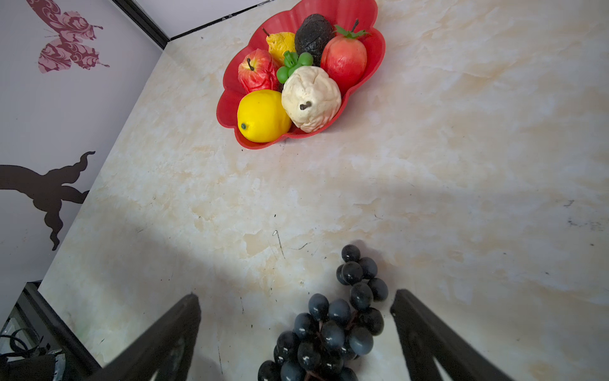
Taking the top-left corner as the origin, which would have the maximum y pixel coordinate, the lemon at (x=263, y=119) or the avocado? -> The lemon
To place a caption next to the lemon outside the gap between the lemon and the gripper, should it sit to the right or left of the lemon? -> Left
